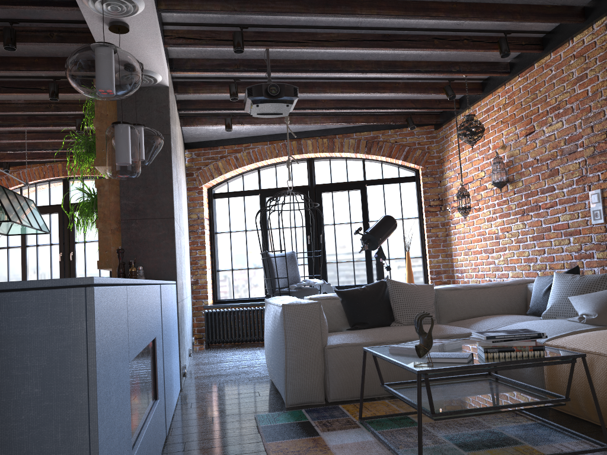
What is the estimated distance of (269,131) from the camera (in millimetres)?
6841

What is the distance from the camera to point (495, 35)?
174 inches

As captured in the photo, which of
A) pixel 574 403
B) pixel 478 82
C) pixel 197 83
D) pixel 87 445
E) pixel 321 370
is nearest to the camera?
pixel 87 445

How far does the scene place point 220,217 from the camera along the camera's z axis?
44.7 metres

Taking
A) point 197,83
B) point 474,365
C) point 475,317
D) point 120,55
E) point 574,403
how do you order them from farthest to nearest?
point 197,83
point 475,317
point 574,403
point 120,55
point 474,365

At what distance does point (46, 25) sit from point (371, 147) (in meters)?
4.10

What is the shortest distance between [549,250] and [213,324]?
4.01 metres

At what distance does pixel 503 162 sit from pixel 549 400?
3489mm

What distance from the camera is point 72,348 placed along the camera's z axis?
1.19 metres

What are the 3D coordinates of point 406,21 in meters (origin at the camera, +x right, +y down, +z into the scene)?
(0.80, -1.62, 4.07)

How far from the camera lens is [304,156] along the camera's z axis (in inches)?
278

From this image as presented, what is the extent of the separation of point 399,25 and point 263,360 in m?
3.36

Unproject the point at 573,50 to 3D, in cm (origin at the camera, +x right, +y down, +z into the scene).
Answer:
(216, -144, 421)

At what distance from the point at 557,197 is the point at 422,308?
1.61 metres

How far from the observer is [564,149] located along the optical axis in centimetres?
437

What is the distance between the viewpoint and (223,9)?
351cm

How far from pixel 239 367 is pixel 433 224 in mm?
3128

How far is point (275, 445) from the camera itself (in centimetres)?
254

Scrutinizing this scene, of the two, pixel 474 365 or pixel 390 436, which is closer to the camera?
pixel 474 365

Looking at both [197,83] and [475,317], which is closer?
[475,317]

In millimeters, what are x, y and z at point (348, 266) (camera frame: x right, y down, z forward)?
(3788, 2997, 44489)

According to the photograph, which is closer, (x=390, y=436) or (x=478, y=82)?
(x=390, y=436)

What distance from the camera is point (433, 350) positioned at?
2503 millimetres
